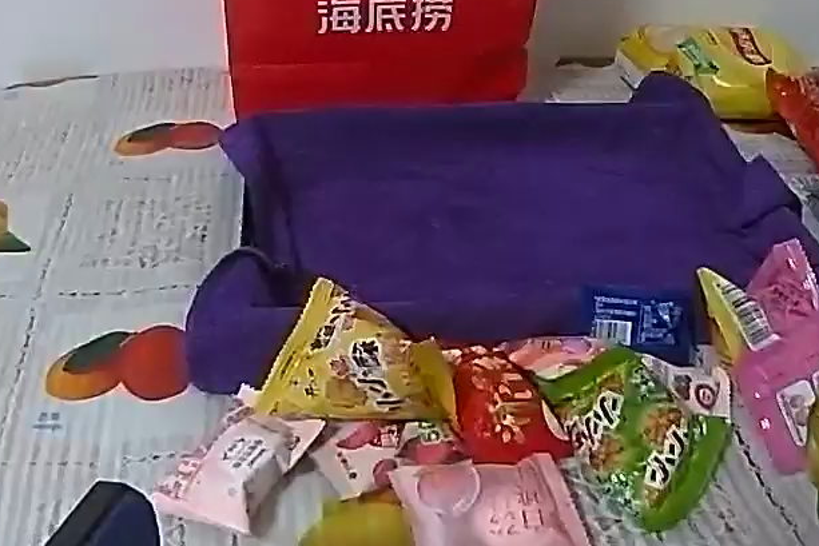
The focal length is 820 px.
**Of the pale pink packet at pixel (476, 511) and the green packet at pixel (647, 451), how many sit further right in the photo than the green packet at pixel (647, 451): none or one?**
none

**Would a block dropped immediately to the image-left of the pale pink packet at pixel (476, 511) crowd the space between the pale pink packet at pixel (476, 511) and the green packet at pixel (647, 451)?**
no

